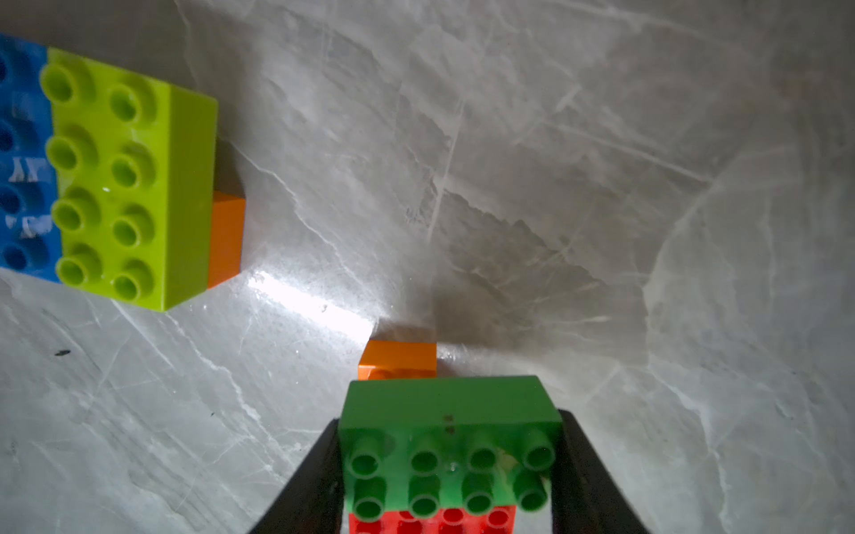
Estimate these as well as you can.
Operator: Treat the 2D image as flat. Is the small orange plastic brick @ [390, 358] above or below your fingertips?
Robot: Above
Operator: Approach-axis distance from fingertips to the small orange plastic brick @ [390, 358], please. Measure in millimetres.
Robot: About 31 millimetres
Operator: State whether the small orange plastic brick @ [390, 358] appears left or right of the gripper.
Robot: Left
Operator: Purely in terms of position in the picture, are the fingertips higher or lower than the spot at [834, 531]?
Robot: Higher
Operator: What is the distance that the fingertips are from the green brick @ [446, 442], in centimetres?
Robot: About 1.4 centimetres
